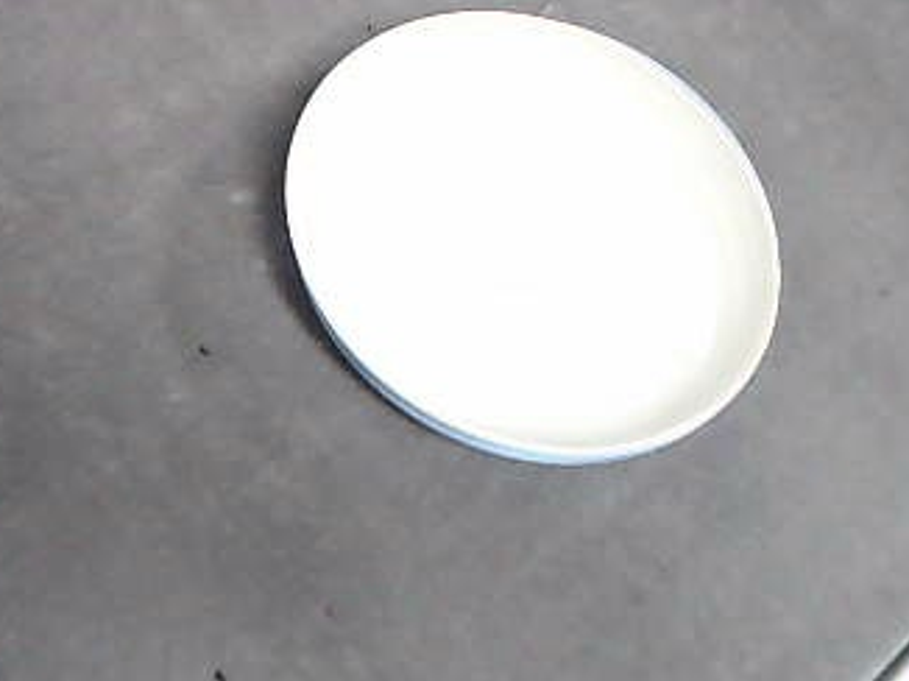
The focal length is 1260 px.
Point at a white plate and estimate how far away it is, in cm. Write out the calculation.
Location: (533, 230)
Opposite edges: (299, 121), (763, 354)
Size in pixels = sqrt((763 - 299)^2 + (354 - 121)^2) = 519 px
True size: about 20.2 cm
Distance from the camera = focal length * true size / size in pixels = 1260 * 20.2 / 519 = 49.0 cm
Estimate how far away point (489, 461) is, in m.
0.48
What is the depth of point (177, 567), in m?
0.44
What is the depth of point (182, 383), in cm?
47.1
